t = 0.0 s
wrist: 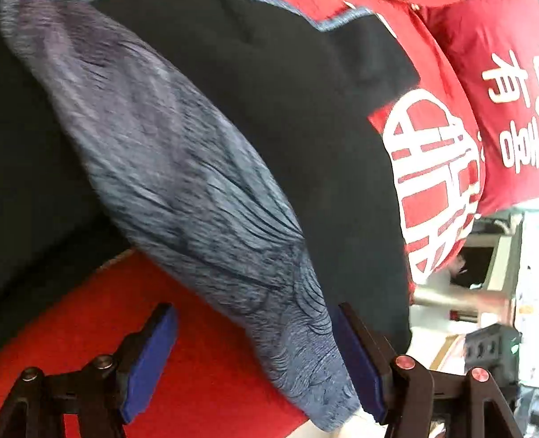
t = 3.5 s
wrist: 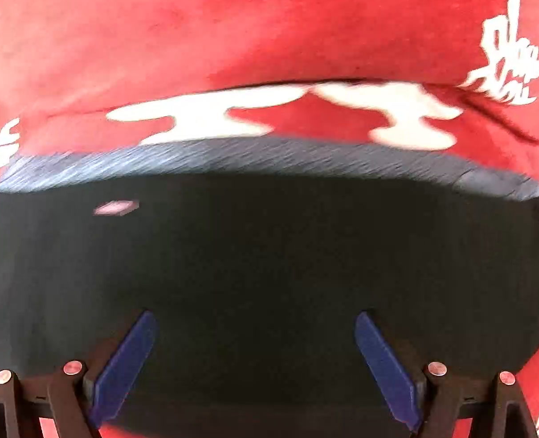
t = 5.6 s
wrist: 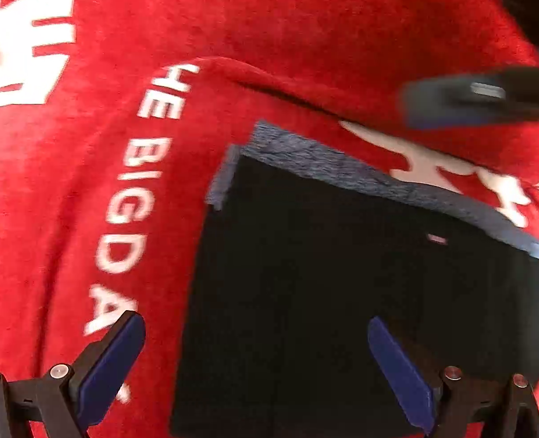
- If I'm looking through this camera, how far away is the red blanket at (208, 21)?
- About 19 centimeters.
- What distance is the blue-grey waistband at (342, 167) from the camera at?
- About 20 centimeters.
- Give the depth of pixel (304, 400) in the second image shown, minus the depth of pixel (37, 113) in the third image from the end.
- 4 centimeters.
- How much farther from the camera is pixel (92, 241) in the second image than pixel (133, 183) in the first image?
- 6 centimeters.
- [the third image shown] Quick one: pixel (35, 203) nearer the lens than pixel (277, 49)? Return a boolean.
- True
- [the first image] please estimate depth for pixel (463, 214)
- About 38 centimeters.
